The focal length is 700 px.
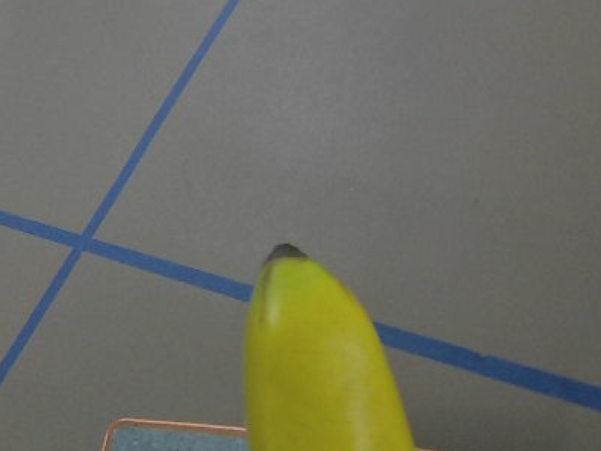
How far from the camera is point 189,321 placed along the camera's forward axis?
0.390 meters

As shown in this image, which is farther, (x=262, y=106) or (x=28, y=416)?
(x=262, y=106)

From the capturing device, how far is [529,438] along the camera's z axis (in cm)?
28.6

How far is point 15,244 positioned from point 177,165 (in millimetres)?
128

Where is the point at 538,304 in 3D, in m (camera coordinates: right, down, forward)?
(0.108, 0.036, 0.316)

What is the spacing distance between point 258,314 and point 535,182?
0.230m

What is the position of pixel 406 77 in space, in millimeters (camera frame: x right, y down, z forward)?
(63, -87, 425)

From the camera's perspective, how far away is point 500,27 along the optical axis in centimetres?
41.7

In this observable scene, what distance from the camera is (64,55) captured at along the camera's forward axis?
1.929 feet

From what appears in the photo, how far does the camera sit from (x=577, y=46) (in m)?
0.387

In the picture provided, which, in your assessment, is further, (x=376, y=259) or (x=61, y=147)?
(x=61, y=147)

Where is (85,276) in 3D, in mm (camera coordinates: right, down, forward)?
(-135, 32, 443)

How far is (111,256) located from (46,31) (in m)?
0.276

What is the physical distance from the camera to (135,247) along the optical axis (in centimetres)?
43.8

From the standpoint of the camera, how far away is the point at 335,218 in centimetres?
38.9

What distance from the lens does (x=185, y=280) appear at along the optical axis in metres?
0.407

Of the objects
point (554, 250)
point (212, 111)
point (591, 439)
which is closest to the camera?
point (591, 439)

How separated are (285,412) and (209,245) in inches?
10.76

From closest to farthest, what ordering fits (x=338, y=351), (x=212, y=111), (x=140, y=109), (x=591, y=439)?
1. (x=338, y=351)
2. (x=591, y=439)
3. (x=212, y=111)
4. (x=140, y=109)

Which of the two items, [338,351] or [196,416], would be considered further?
[196,416]

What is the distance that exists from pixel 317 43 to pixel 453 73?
0.340 feet

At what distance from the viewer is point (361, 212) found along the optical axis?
1.259 ft

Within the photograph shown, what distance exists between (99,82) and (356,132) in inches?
9.19
